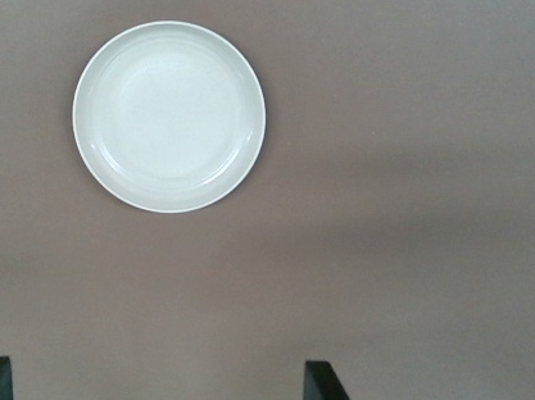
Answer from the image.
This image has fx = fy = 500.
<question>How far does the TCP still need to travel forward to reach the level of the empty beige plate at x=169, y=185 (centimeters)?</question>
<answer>38.9</answer>
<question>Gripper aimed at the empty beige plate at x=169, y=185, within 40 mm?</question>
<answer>yes</answer>
